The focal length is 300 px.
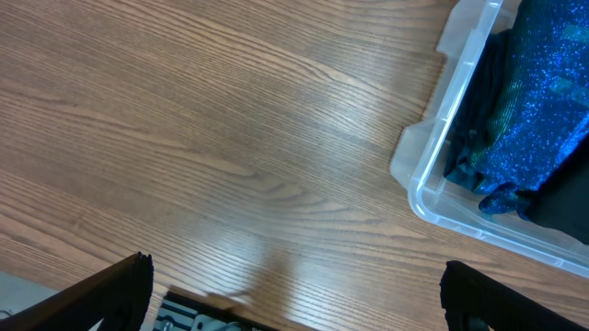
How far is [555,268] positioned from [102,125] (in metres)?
0.653

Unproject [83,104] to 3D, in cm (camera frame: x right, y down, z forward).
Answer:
(-28.2, -8.2, 39.2)

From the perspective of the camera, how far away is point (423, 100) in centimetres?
38.6

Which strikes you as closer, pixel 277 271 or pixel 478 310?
pixel 478 310

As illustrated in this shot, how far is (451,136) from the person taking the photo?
1.213ft

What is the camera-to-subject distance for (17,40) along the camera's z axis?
383mm

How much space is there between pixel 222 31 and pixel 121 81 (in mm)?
148

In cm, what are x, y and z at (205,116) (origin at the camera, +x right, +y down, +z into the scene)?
(-11.8, -6.6, 39.1)

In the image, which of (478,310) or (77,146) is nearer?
(478,310)

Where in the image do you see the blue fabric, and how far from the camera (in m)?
(539, 101), 0.266 m

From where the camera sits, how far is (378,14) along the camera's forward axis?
1.224 ft

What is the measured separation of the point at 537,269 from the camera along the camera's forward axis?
0.416 metres

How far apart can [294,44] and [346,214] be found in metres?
0.233

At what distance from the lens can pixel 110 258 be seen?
42.1cm

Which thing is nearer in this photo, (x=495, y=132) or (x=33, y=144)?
(x=495, y=132)

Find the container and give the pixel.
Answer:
[433, 175]

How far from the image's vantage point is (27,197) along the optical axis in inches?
16.16

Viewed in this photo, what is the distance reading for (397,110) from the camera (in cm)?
38.8

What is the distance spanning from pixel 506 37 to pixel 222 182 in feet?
1.236
